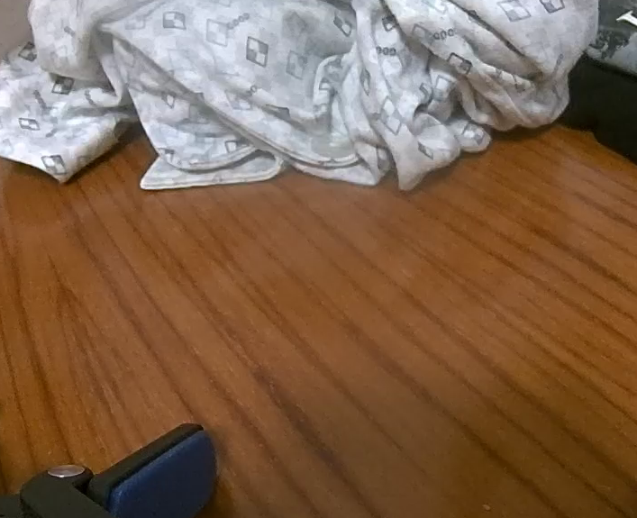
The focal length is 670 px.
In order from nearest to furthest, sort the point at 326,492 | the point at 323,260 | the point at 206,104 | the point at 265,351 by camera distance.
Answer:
the point at 326,492 < the point at 265,351 < the point at 323,260 < the point at 206,104

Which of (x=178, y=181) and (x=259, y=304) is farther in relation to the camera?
(x=178, y=181)

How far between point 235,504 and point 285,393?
3.7cm

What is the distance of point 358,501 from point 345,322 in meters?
0.064

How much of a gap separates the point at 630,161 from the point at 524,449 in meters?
0.164

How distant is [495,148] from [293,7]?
0.108 m

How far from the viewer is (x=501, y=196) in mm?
249

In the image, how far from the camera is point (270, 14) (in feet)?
0.900

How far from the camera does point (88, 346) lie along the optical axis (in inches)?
8.06

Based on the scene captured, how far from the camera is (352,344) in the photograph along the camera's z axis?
19.2cm

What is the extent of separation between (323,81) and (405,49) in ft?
0.120

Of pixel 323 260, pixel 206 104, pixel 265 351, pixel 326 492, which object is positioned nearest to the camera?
pixel 326 492

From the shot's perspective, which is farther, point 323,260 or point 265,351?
point 323,260

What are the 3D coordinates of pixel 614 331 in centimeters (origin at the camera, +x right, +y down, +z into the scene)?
(8.6, 2.1, 18.2)

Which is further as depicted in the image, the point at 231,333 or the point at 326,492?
the point at 231,333

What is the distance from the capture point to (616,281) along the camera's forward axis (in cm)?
20.1

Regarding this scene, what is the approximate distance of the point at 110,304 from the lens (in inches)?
8.66

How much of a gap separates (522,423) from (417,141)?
125mm

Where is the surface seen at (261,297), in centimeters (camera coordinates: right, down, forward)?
(-1.8, 1.2, 21.5)

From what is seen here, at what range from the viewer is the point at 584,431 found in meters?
0.154

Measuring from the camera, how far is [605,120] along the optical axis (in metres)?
0.278

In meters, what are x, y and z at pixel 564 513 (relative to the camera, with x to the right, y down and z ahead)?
(0.054, 0.058, 0.136)

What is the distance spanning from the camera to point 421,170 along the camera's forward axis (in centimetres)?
25.0
